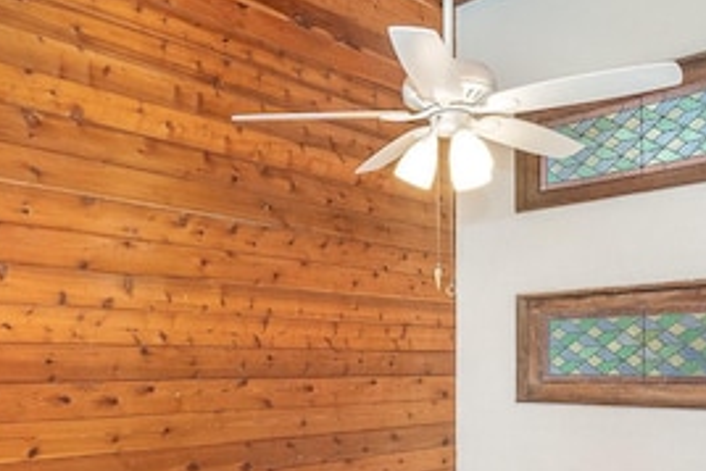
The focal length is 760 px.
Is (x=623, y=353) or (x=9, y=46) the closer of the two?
(x=9, y=46)

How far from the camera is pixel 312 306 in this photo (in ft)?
11.2

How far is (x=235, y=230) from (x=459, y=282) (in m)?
1.48

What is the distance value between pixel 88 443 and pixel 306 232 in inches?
52.2

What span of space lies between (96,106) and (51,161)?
0.28m

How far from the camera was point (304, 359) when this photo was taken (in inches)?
131

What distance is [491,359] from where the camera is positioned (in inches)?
155

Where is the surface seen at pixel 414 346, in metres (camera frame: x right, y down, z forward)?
(0.32, 0.59, 3.89)

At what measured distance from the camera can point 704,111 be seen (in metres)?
3.32

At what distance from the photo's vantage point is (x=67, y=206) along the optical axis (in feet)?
8.74

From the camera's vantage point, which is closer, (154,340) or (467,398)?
(154,340)

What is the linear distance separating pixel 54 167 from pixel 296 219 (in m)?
1.07

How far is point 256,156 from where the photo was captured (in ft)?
10.8

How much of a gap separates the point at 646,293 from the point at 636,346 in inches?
9.5

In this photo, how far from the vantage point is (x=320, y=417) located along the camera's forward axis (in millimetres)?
3360

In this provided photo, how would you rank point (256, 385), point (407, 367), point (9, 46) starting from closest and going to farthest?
1. point (9, 46)
2. point (256, 385)
3. point (407, 367)

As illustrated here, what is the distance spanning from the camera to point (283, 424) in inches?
126

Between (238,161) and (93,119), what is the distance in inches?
24.4

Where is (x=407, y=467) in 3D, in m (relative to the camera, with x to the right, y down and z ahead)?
(0.28, 1.19, 3.74)

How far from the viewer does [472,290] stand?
4074mm

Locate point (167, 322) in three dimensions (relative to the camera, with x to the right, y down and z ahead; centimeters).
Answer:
(-69, 34, 286)

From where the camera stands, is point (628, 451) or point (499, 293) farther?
point (499, 293)

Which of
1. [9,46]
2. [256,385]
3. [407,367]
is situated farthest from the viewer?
[407,367]
